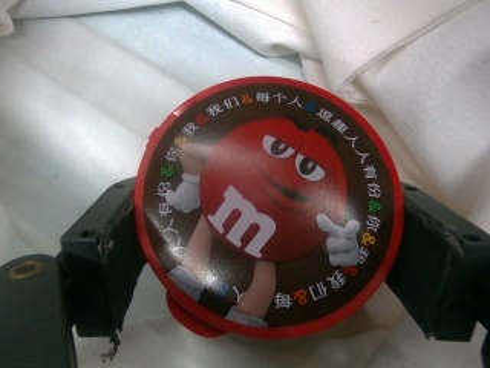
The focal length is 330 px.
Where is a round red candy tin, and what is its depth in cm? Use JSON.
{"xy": [270, 203], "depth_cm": 8.2}
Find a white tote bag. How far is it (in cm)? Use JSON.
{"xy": [40, 138], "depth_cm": 16.4}
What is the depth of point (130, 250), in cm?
8.1
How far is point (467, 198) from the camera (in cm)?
11.9
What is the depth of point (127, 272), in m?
0.079
